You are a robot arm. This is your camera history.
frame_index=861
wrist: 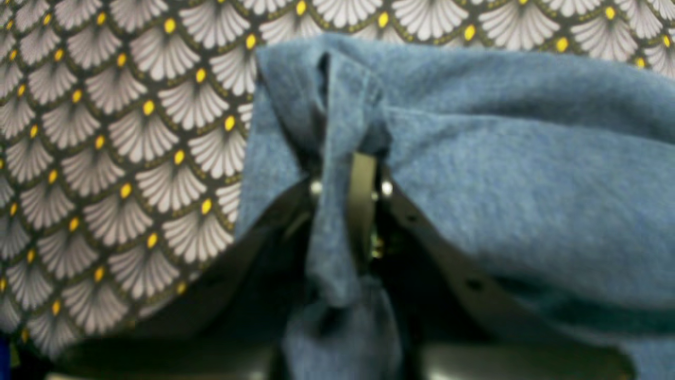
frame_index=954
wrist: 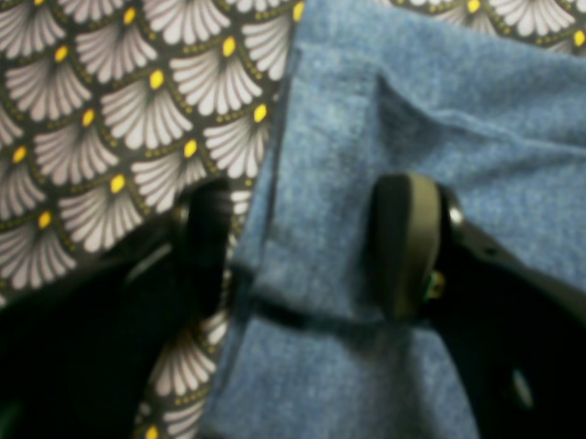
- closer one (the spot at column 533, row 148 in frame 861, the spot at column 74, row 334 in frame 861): The spot at column 533, row 148 in frame 861
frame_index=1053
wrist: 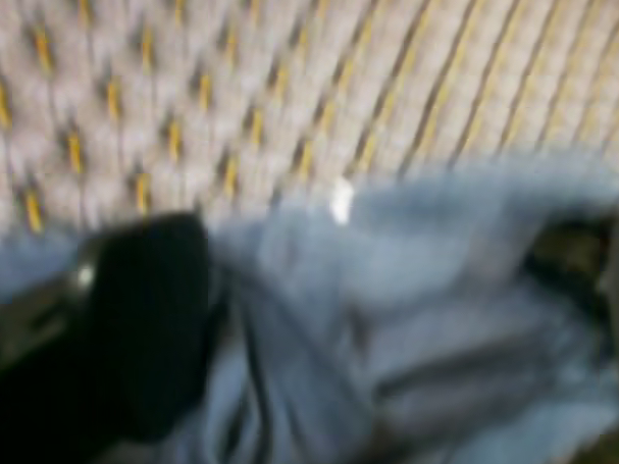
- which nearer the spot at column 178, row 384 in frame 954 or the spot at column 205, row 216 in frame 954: The spot at column 205, row 216 in frame 954
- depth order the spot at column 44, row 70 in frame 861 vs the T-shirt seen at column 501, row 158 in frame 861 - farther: The spot at column 44, row 70 in frame 861
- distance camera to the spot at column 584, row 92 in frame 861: 11.1 centimetres
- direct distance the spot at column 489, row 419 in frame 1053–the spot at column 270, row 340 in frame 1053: 11.6 centimetres
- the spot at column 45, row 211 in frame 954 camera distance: 13.2 centimetres
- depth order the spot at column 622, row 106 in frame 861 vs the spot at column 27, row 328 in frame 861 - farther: The spot at column 27, row 328 in frame 861
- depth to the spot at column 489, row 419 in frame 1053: 25.5 centimetres
